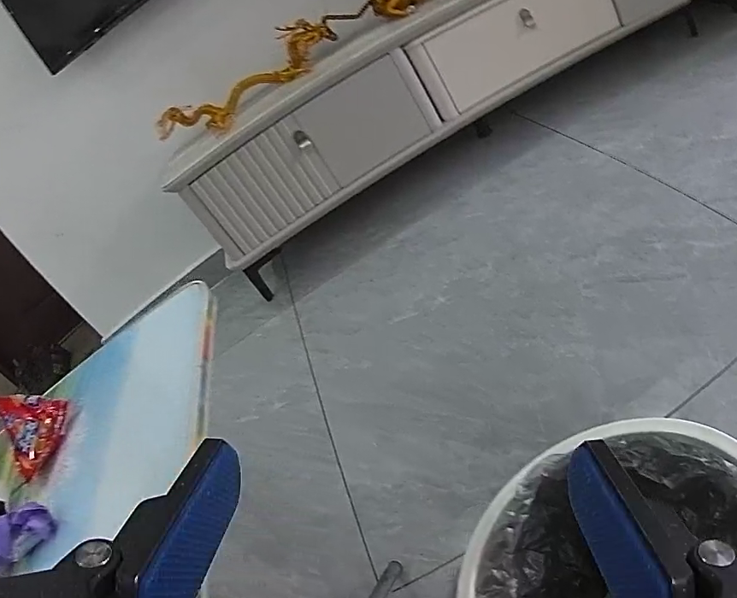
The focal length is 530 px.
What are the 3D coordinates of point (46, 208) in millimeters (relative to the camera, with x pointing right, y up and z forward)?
(-982, 276, 1369)

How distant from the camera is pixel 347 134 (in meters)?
1.198

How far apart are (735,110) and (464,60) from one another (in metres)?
0.670

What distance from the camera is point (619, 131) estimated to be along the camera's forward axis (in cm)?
110.6

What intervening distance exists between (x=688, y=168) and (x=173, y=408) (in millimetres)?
1026

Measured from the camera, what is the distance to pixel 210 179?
1164 millimetres

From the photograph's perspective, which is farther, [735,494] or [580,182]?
[580,182]

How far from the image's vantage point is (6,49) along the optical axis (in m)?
1.093

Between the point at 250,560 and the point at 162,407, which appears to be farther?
the point at 250,560

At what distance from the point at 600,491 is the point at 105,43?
1.517 m

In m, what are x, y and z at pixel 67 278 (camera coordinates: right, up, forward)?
(-0.977, 0.069, 1.504)

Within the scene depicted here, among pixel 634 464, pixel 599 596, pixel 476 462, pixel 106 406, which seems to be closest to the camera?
pixel 634 464

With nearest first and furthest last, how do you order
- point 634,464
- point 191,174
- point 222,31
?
point 634,464, point 191,174, point 222,31

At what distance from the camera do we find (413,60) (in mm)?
1149

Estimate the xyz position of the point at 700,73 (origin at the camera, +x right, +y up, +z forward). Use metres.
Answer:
(0.880, 0.620, 1.113)

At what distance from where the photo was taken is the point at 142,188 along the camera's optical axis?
1424 millimetres

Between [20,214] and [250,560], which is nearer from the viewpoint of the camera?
[250,560]

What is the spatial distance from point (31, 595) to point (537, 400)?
747 mm

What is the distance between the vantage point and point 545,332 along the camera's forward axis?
0.823m

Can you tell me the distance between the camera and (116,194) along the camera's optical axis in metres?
1.411

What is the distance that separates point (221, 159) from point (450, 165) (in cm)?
60.2

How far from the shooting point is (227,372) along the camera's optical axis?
48.45 inches

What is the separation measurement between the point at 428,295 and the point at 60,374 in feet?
5.385
